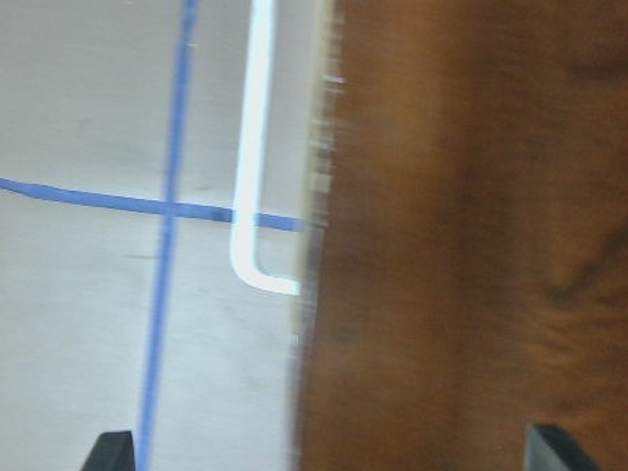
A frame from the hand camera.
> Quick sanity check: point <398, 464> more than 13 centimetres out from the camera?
yes
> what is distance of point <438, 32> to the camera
25.3 centimetres
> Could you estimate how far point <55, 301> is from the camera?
47.6 centimetres
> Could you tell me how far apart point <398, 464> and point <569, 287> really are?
10.2 centimetres
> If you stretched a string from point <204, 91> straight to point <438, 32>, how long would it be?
24.4 centimetres
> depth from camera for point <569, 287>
26.9 centimetres
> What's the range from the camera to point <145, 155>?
46.4 centimetres
